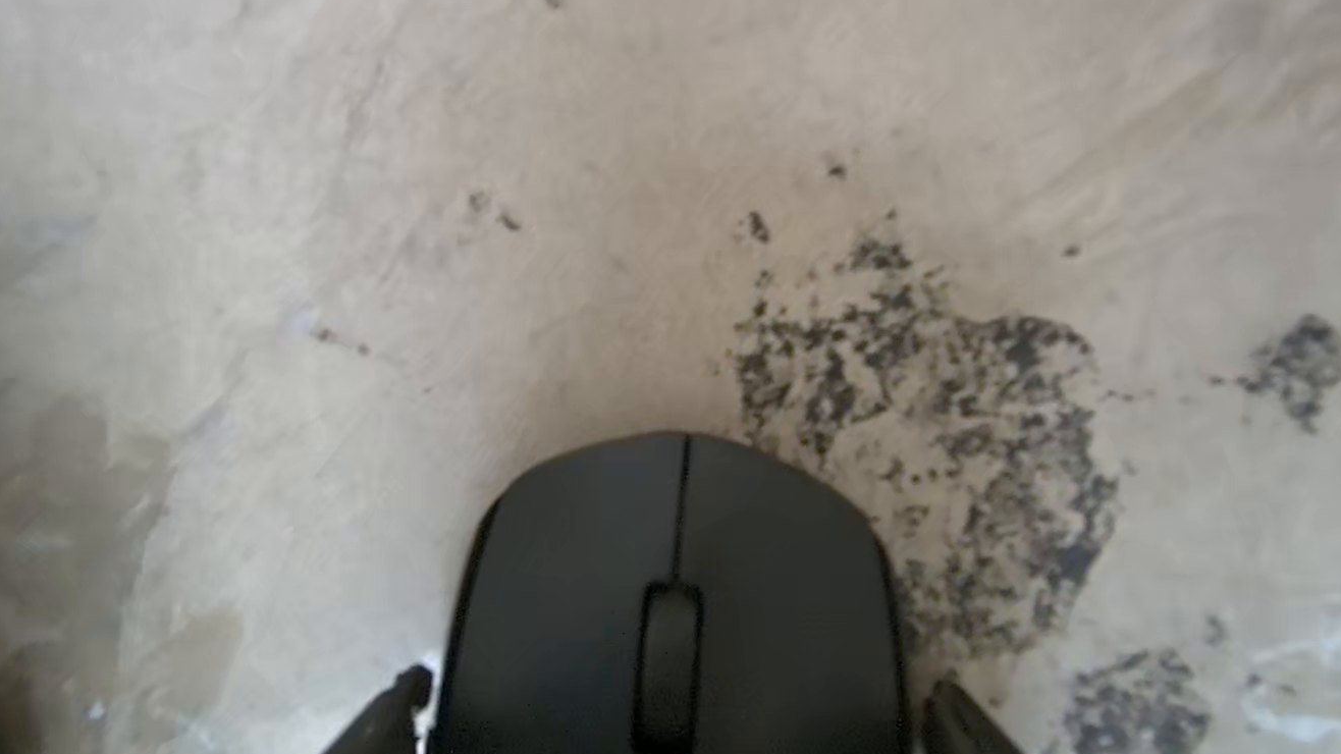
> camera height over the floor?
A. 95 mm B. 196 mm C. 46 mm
A
